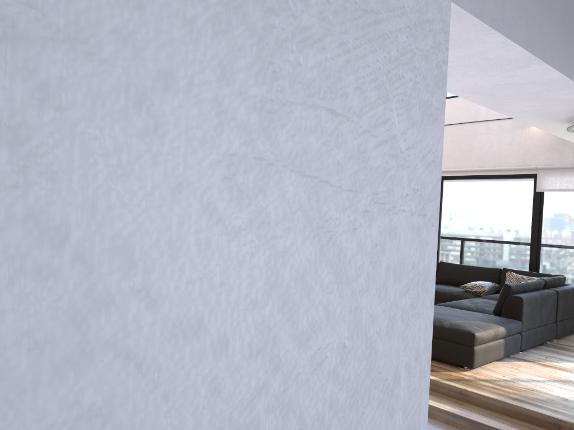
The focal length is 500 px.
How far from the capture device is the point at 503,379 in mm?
4156

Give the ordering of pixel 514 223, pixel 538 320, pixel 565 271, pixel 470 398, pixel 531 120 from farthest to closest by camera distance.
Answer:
pixel 514 223 → pixel 565 271 → pixel 538 320 → pixel 470 398 → pixel 531 120

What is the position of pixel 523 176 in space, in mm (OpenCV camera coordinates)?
(3443, -669, 7225)

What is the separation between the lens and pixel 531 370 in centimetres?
448

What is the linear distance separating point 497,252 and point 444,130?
2132mm

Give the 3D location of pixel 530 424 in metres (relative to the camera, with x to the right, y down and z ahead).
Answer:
(1.71, 1.42, 3.50)

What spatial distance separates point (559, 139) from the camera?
6.82 m

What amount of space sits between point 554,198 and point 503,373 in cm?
358

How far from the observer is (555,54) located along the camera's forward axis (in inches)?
93.2

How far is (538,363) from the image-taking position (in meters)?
4.73

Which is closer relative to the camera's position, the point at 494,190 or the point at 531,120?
the point at 531,120

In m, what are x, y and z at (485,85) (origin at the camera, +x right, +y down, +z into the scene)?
(1.09, -0.75, 2.72)

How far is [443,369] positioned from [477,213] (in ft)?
13.2

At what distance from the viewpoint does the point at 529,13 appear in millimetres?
2150

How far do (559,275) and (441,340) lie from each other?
280cm

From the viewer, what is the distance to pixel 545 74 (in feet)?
8.09

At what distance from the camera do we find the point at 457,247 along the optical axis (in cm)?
797

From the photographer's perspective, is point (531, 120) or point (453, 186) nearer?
point (531, 120)

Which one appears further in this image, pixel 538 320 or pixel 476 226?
pixel 476 226

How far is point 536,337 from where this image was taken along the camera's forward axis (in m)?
5.26

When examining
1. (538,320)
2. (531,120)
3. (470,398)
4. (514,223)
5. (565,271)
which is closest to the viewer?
(531,120)

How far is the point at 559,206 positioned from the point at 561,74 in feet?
16.7

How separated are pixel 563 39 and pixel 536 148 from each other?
5106 millimetres
